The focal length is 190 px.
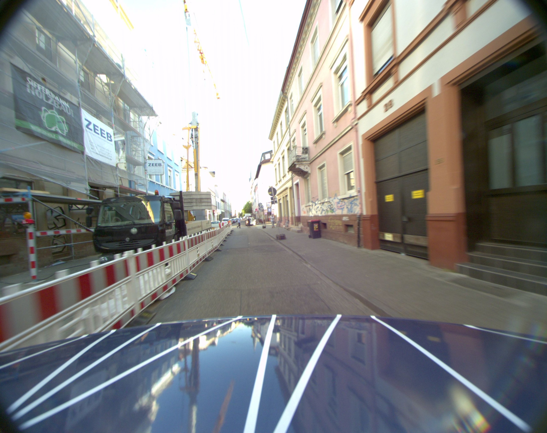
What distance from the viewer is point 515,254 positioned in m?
3.50

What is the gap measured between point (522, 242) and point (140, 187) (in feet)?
60.6

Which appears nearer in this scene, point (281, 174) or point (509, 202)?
point (509, 202)

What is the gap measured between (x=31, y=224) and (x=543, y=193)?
14310 mm

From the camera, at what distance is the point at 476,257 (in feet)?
12.7

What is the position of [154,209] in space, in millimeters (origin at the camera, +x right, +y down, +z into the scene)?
(-4653, -358, 7430)

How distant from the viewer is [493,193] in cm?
375

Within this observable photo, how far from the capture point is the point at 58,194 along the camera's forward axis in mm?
8310

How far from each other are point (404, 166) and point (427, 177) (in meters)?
0.81

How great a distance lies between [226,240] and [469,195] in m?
13.7

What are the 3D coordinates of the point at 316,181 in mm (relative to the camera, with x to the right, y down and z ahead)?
(2436, -2174, 11217)

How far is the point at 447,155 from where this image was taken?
156 inches

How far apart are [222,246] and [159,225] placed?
16.5 ft

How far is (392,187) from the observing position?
19.1 ft

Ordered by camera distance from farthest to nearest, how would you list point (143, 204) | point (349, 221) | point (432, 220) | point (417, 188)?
point (349, 221) → point (143, 204) → point (417, 188) → point (432, 220)

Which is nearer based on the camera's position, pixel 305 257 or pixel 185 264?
pixel 185 264

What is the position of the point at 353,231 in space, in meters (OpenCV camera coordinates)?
(3.23, 0.52, 7.86)

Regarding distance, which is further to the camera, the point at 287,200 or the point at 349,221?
the point at 287,200

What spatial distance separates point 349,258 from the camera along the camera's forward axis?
21.0 ft

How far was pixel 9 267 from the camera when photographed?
20.7 feet

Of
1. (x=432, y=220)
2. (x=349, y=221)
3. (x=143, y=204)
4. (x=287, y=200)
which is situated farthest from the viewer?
(x=287, y=200)

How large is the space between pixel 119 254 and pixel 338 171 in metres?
8.65

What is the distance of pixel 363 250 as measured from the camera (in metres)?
6.93
